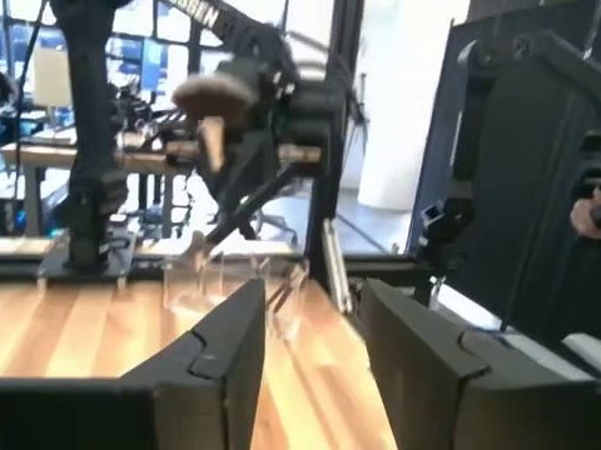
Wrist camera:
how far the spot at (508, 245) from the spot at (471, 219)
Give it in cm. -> 181.8 cm.
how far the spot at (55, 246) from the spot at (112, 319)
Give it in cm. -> 21.8 cm.
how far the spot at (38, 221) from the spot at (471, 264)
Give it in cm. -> 242.7 cm.
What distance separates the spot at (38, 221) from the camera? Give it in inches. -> 71.3 in.
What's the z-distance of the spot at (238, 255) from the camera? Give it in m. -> 0.553 m.
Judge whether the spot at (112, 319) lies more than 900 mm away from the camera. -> No.
